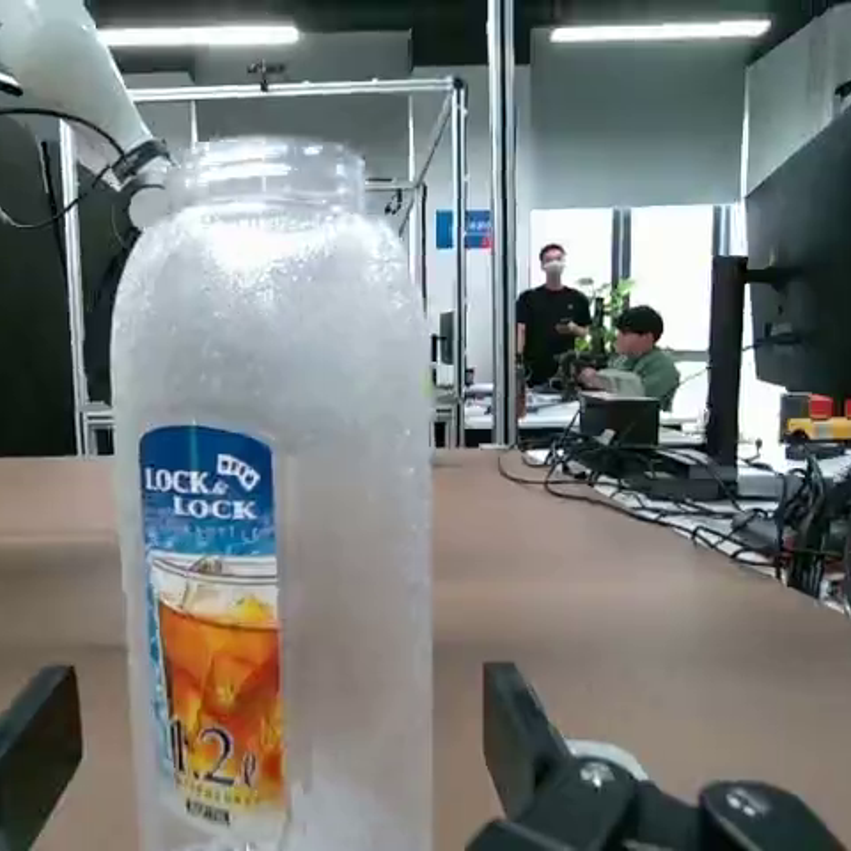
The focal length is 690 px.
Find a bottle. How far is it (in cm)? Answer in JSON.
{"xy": [273, 403], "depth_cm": 16.1}
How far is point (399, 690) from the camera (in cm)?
18.7
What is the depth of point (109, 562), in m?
0.649
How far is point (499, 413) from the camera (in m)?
1.403
